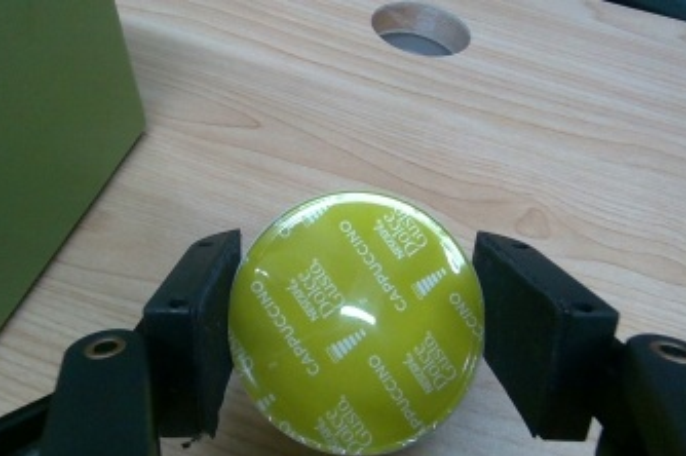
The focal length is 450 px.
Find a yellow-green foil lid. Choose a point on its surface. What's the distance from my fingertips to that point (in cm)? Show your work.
Where the fingertips would meet: at (346, 272), depth ≈ 11.2 cm
Yellow-green foil lid: at (358, 309), depth ≈ 7.6 cm
Forward = object depth − fingertip depth = 7.6 − 11.2 = -3.6 cm
Right of the fingertips ≈ -0.1 cm
Down from the fingertips ≈ 0.4 cm
Distance = √(forward² + right² + down²) = √((-3.6)² + (-0.1)² + 0.4²) = 3.6 cm
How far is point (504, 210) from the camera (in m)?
0.157
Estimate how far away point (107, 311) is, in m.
0.123
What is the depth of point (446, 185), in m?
0.162
